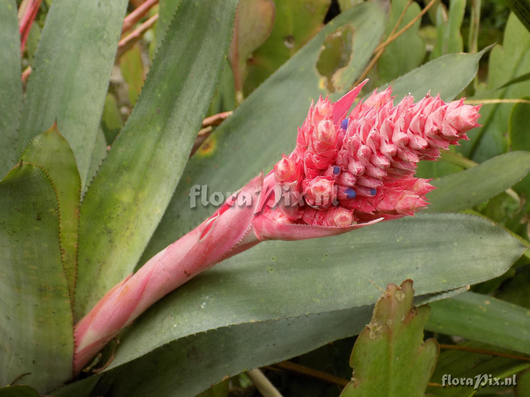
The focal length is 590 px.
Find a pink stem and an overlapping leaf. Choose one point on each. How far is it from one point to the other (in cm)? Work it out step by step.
Pink stem: pixel (167, 273), depth ≈ 40.2 cm
Overlapping leaf: pixel (65, 191), depth ≈ 43.7 cm
Gap across the image ≈ 9.9 cm
Depth gap = 43.7 - 40.2 = 3.5 cm
Total distance = sqrt(gap across the image^2 + depth gap^2) = sqrt(9.9^2 + 3.5^2) = 10.5 cm
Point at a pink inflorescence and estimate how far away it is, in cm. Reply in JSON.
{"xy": [367, 157], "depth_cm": 32.4}
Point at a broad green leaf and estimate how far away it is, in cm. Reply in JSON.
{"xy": [326, 277], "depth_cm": 43.7}
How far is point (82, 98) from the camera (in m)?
0.479
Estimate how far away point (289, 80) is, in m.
0.543
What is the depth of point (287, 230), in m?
0.357
